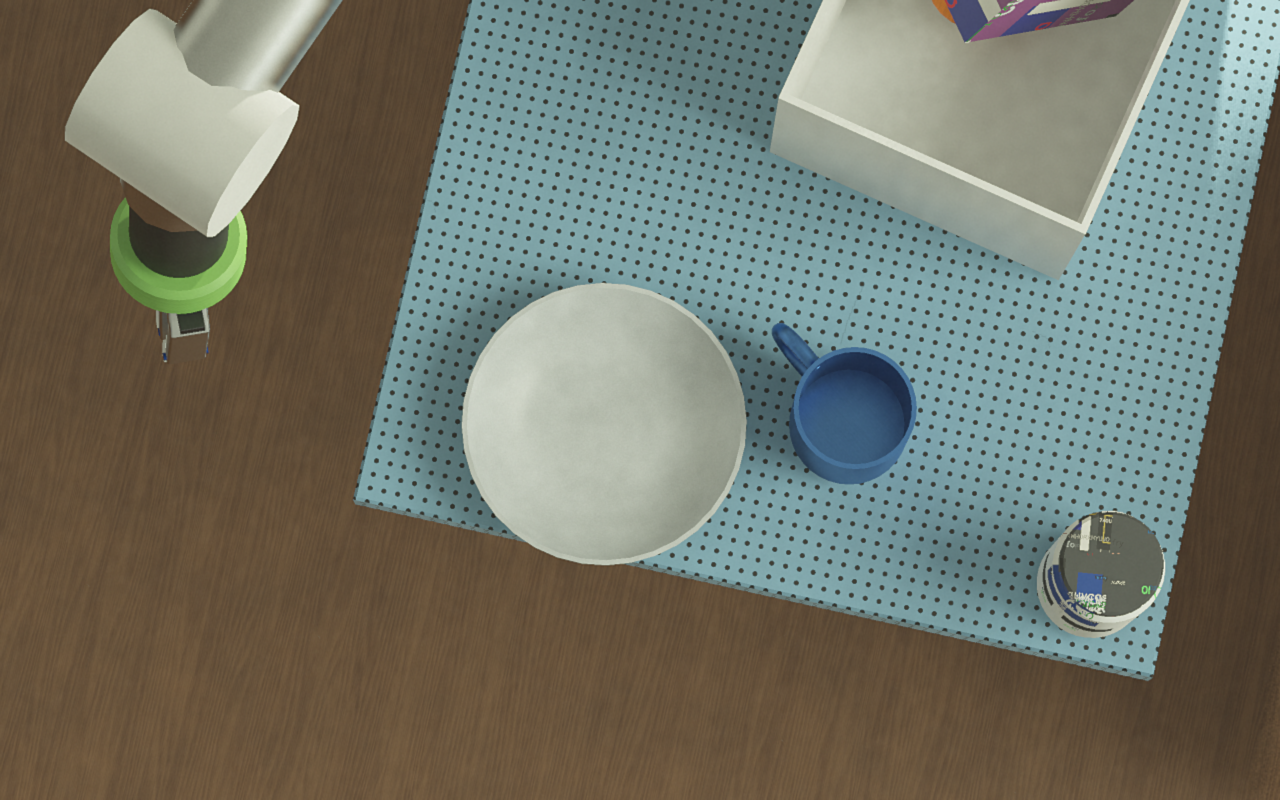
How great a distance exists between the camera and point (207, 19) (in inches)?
90.70

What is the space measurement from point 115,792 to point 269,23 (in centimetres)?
148.2

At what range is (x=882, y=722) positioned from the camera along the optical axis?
368.5cm

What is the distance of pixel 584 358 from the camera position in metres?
2.898

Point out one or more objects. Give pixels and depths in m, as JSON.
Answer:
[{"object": "jar", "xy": [1100, 574], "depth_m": 2.751}, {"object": "bowl", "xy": [604, 424], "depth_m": 2.892}]

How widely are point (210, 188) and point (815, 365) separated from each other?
62.2 centimetres

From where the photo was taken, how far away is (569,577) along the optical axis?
3.700 metres

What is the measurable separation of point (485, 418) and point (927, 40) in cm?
37.2

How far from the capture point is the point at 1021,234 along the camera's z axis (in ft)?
9.265

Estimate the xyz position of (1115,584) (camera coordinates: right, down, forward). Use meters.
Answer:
(0.284, 0.110, 2.750)

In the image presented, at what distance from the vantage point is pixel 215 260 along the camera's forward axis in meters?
2.460

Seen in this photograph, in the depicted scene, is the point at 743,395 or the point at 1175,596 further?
the point at 1175,596

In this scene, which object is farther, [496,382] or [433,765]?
[433,765]

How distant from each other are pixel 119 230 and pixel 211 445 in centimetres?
125.4

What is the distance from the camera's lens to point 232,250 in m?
2.471

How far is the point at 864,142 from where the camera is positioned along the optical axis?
2.767 m

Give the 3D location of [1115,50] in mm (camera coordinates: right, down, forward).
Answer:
(302, -222, 2927)
